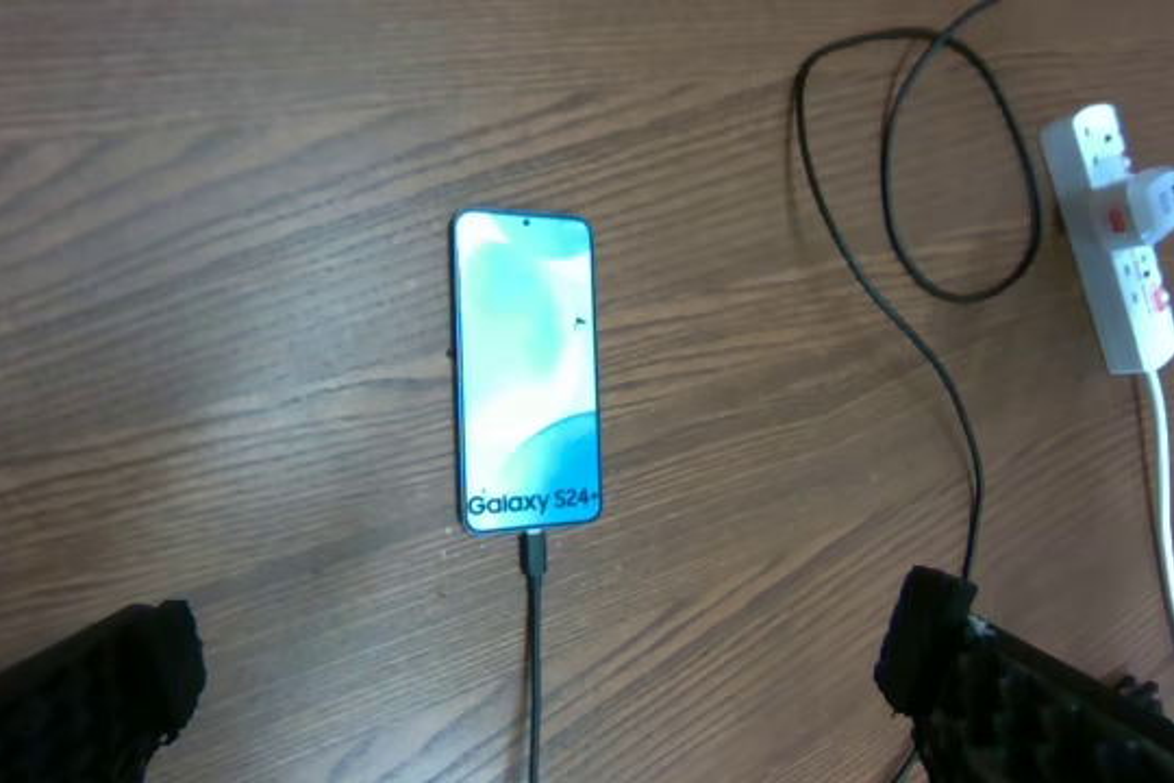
Which of these is closer to the viewer: the white plug block near (1083, 140) or the phone?
The phone.
Okay, and how long is the phone (mm)?
155 mm.
